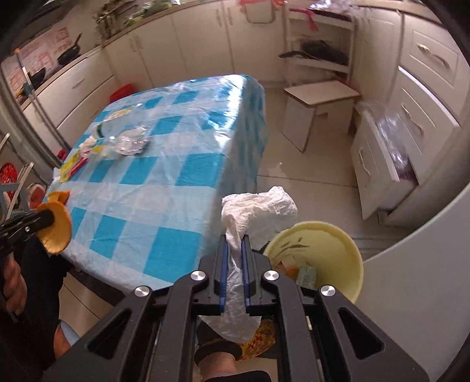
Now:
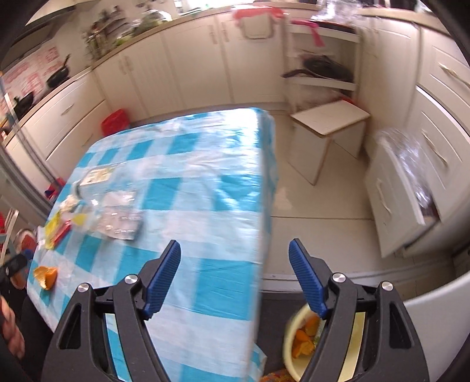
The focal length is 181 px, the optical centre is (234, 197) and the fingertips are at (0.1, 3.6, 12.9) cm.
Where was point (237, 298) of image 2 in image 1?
[209, 174]
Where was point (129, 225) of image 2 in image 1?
[139, 146]
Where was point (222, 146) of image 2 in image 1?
[214, 96]
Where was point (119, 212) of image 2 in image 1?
[132, 139]
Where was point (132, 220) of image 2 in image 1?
[141, 142]
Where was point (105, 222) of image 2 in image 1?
[120, 145]
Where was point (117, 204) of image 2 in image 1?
[131, 136]
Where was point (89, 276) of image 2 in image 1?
[100, 185]
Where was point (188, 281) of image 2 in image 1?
[177, 167]
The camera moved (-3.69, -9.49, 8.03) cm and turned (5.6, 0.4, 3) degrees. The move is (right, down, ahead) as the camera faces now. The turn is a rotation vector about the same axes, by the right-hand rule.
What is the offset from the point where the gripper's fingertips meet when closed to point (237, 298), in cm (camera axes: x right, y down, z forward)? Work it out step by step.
Same point in image 1: (209, 174)
Lens distortion: too large to triangulate
Depth ≈ 14.3 cm
Right of the camera ≈ 0.3 cm
Down from the camera ≈ 9.1 cm
From the fingertips = (right, down, depth) − fingertips = (0.3, 9.1, 14.3) − (0.1, 3.6, 12.9) = (0.2, 5.5, 1.4) cm
If I closed now, would that point be between the fingertips? no
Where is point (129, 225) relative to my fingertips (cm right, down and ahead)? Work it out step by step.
Same point in image 1: (139, 146)
Lens distortion: too large to triangulate
Depth ≈ 21.4 cm
Right of the camera ≈ -14.3 cm
Down from the camera ≈ 3.8 cm
From the fingertips = (right, down, depth) − fingertips = (-14.3, 3.8, 21.4) − (0.1, 3.6, 12.9) = (-14.4, 0.2, 8.5) cm
If I closed now, would that point be between the fingertips? no
